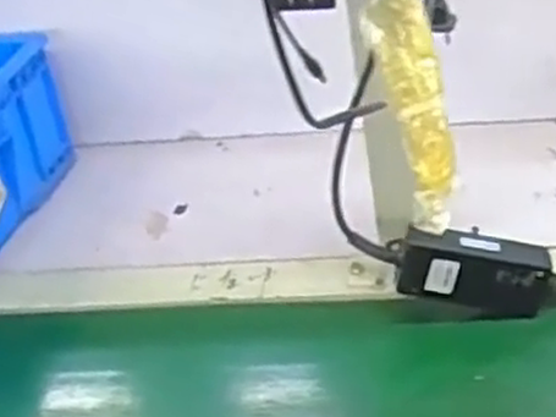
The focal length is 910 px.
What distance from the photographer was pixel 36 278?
2.792 feet

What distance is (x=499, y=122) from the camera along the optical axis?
0.95 meters

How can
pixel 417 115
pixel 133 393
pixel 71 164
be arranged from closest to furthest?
pixel 417 115
pixel 133 393
pixel 71 164

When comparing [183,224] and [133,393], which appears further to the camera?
[183,224]

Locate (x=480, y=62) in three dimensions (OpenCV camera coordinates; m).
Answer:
(0.214, -0.154, 0.942)

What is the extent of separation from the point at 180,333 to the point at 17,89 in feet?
0.99

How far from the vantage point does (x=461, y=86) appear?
0.94m

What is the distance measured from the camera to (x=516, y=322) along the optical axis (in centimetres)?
70.9

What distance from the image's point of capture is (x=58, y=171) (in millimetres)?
1020

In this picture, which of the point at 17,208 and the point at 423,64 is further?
the point at 17,208

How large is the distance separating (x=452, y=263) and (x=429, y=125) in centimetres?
44.2

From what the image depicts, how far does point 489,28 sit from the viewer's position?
0.93 m

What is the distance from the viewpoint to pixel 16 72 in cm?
95.2

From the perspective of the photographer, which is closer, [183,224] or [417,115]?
[417,115]

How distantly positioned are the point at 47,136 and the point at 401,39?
2.601 ft

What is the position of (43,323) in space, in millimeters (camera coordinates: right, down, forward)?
(-205, 102, 846)

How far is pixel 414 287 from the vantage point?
69.1 centimetres

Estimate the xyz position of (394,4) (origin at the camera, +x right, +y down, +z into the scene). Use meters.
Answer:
(0.032, -0.057, 0.251)

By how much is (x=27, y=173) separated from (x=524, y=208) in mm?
497

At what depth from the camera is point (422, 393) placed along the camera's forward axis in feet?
2.20

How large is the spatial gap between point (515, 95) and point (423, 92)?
730 millimetres

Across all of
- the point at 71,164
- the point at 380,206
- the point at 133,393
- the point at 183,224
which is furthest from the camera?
the point at 71,164

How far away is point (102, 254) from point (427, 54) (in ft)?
2.29
